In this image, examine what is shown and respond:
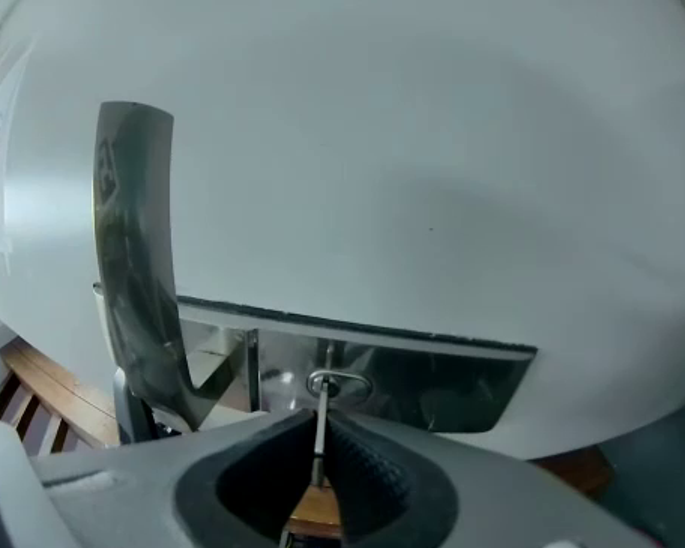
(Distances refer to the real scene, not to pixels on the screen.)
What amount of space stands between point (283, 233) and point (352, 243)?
4.0 centimetres

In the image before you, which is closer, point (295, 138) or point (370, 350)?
point (295, 138)

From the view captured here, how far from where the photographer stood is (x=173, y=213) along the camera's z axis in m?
0.120

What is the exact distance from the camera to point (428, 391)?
0.457ft

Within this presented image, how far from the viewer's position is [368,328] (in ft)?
0.456

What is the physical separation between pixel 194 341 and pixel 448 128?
0.208 metres

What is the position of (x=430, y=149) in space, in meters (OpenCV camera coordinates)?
(0.050, -0.071, 0.120)

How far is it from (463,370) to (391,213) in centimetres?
11.3

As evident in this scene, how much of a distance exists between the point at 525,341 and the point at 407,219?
0.436 ft

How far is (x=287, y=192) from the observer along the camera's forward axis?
122 mm

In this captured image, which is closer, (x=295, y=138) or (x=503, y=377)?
(x=295, y=138)

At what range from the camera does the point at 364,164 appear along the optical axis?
0.121 m

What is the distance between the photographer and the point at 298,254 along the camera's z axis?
12.9 centimetres

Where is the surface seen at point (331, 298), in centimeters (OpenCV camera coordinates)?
(-0.7, 1.4, 13.5)

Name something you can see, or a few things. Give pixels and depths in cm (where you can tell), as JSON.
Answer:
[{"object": "plate", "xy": [410, 380], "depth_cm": 13.8}, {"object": "handle", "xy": [141, 269]}, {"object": "thin key", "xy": [317, 446]}]

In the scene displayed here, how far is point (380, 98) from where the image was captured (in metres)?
0.113

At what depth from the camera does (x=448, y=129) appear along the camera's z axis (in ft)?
0.386
